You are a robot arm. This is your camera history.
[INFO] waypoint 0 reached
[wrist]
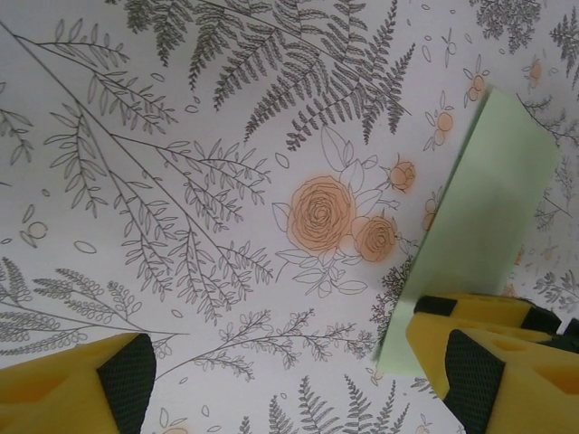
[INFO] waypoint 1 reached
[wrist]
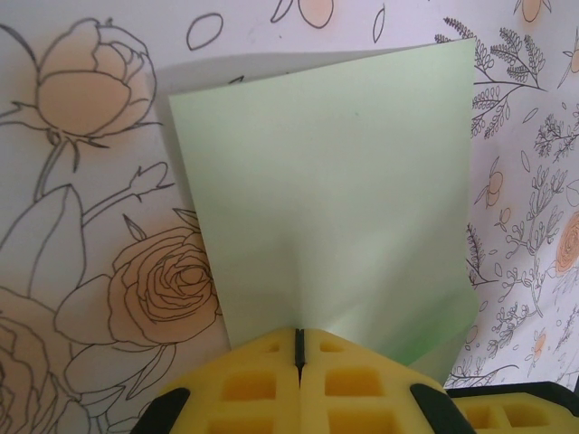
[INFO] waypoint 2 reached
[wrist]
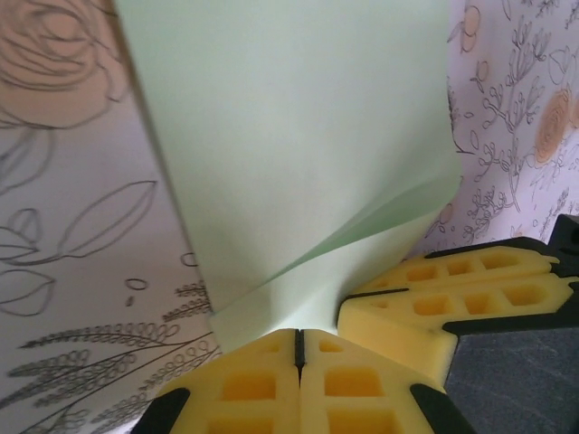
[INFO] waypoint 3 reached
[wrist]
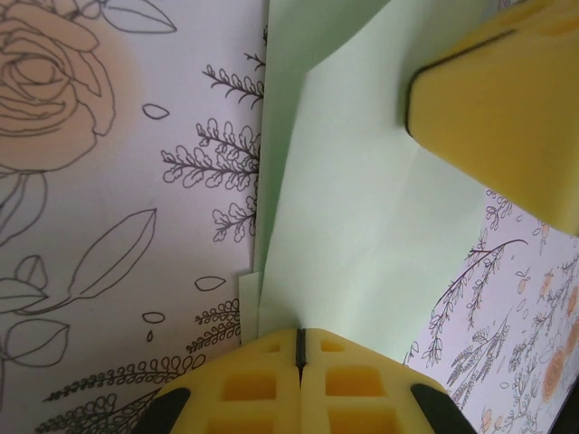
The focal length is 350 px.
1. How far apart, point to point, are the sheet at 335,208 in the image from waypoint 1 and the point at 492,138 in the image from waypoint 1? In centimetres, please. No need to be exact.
It comes to 7 centimetres.
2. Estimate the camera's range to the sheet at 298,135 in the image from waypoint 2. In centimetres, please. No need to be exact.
Estimated at 9 centimetres.
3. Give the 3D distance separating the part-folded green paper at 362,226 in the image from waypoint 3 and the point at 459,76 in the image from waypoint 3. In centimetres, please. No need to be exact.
Around 4 centimetres, point to point.
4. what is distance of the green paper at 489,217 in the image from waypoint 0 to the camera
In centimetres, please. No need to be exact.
Somewhere near 25 centimetres.
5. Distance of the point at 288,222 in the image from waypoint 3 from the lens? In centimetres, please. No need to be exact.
Close to 8 centimetres.
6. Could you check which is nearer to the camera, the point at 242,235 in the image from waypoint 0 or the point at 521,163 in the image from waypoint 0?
the point at 242,235 in the image from waypoint 0
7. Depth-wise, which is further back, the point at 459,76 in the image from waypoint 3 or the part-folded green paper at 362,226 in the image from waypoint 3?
The farther one is the part-folded green paper at 362,226 in the image from waypoint 3.
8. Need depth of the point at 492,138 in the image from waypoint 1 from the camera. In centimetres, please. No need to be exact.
12 centimetres from the camera.
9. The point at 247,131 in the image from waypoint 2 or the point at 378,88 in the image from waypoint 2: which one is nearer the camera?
The point at 247,131 in the image from waypoint 2 is closer.
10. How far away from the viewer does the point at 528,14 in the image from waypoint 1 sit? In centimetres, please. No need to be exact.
The point at 528,14 in the image from waypoint 1 sits about 12 centimetres away.
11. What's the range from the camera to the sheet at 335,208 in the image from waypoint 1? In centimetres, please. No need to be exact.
I'd say 9 centimetres.
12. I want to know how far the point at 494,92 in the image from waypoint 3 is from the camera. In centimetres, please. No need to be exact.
The depth is 6 centimetres.
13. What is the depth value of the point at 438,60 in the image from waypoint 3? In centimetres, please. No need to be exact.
8 centimetres from the camera.
